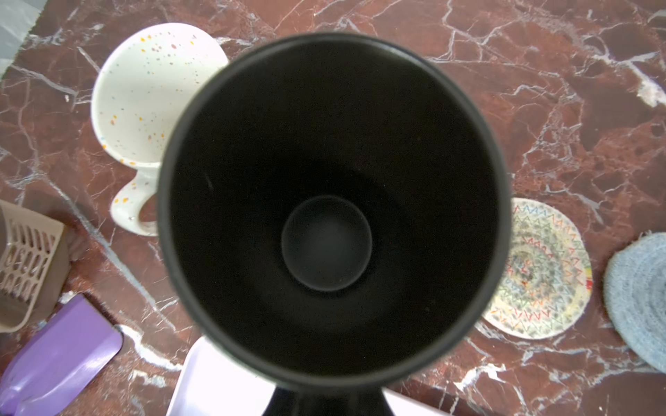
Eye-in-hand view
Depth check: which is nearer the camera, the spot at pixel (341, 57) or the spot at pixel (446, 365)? The spot at pixel (341, 57)
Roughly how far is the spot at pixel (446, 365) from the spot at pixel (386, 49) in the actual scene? 8.8 inches
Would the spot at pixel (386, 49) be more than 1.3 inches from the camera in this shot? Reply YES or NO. YES
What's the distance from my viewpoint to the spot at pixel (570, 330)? 7.6 inches
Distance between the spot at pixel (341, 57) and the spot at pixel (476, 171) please 2.1 inches
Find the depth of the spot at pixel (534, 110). 8.8 inches
